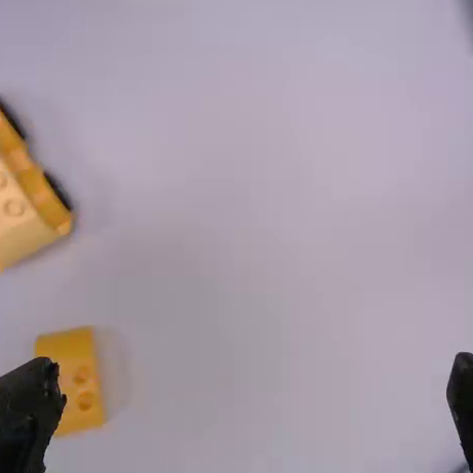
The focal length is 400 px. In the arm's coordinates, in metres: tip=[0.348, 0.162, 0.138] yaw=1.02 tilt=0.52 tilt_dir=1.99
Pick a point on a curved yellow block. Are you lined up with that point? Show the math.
Curved yellow block: at (2, 211)
Where the gripper would land: (171, 279)
Error right in the picture ≈ -0.088 m
Error up in the picture ≈ 0.044 m
Picture right, in the arm's axes = (cos(yaw), sin(yaw)) = (cos(1.02), sin(1.02)) = (0.523, 0.852)
Picture up, in the arm's axes = (-sin(yaw), cos(yaw)) = (-0.852, 0.523)
Move = error right · picture right + error up · picture up = -0.088 · (0.523, 0.852) + 0.044 · (-0.852, 0.523) = (-0.084, -0.052) m
Target = tip + move = (0.348, 0.162) + (-0.084, -0.052) = (0.264, 0.110) m
Distance to move = √((-0.084)² + (-0.052)²) = 0.099 m
Lined up (within 0.02 m)? 0.099 ≥ 0.02, so no
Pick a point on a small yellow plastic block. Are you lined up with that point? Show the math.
Small yellow plastic block: at (71, 349)
Where the gripper would land: (171, 279)
Error right in the picture ≈ -0.060 m
Error up in the picture ≈ -0.036 m
Picture right, in the arm's axes = (cos(yaw), sin(yaw)) = (cos(1.02), sin(1.02)) = (0.523, 0.852)
Picture up, in the arm's axes = (-sin(yaw), cos(yaw)) = (-0.852, 0.523)
Move = error right · picture right + error up · picture up = -0.060 · (0.523, 0.852) + (-0.036) · (-0.852, 0.523) = (-0.001, -0.070) m
Target = tip + move = (0.348, 0.162) + (-0.001, -0.070) = (0.347, 0.092) m
Distance to move = √((-0.001)² + (-0.070)²) = 0.070 m
Lined up (within 0.02 m)? 0.070 ≥ 0.02, so no
